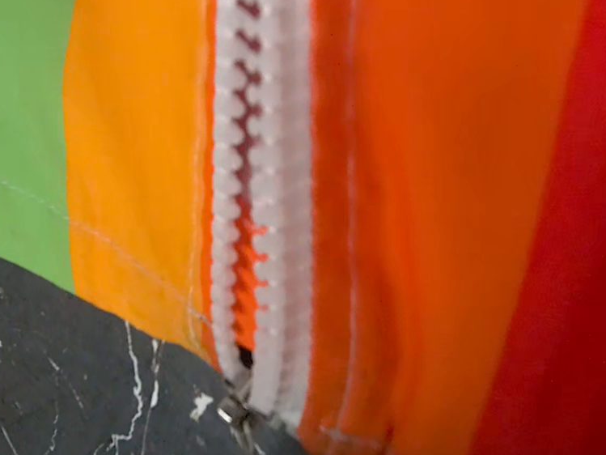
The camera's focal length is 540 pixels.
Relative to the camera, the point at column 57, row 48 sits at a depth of 100 mm.
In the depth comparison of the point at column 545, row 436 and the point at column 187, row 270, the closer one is the point at column 545, row 436.
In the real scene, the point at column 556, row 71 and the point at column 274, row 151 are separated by 36 mm, point to point.
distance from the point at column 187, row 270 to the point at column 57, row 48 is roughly 47 mm
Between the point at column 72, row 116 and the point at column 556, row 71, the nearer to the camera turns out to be the point at column 556, row 71.
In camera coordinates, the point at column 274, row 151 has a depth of 77 mm.
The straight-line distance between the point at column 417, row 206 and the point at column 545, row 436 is 35 mm.
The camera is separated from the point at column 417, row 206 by 75 mm.
